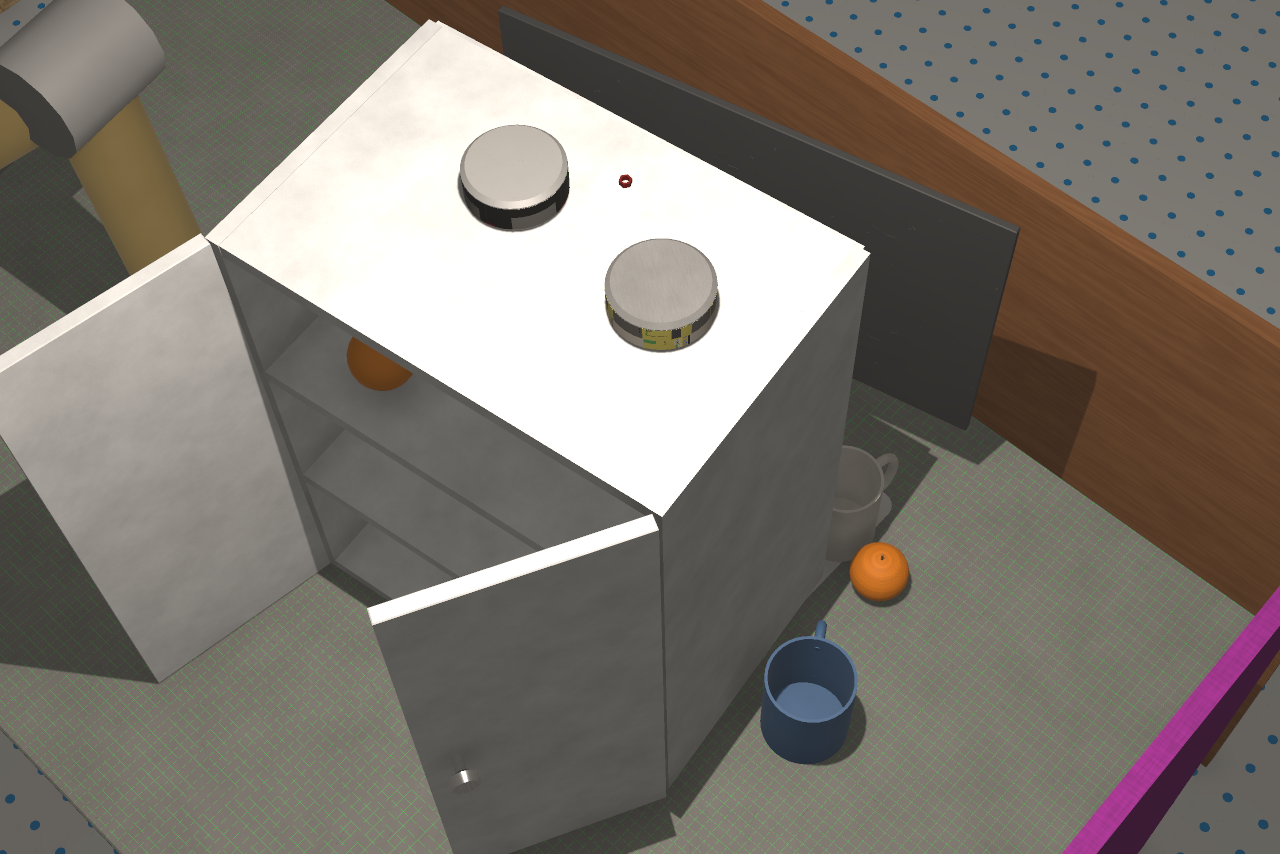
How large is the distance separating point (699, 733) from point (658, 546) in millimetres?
504

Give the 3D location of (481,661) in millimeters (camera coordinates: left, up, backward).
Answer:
(119, -176, -1338)

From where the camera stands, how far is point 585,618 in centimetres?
134.0

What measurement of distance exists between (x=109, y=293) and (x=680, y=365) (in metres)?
0.448

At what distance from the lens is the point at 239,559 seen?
5.751 feet

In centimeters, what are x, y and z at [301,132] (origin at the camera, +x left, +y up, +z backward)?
(41.8, 36.3, -219.3)

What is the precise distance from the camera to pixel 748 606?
1640 millimetres

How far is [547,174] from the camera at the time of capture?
1.386m

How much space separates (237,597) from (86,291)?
0.492m

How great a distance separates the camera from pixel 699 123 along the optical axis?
1647mm

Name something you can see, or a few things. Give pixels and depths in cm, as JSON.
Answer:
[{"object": "mug", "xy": [808, 693], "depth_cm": 179.0}]

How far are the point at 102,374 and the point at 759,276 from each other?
1.741 feet

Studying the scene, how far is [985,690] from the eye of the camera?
5.879 feet

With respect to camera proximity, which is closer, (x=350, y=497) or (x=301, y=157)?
(x=301, y=157)

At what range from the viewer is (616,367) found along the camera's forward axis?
4.375 feet

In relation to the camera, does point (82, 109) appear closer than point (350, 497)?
Yes

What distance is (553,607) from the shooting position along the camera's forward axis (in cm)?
130.5
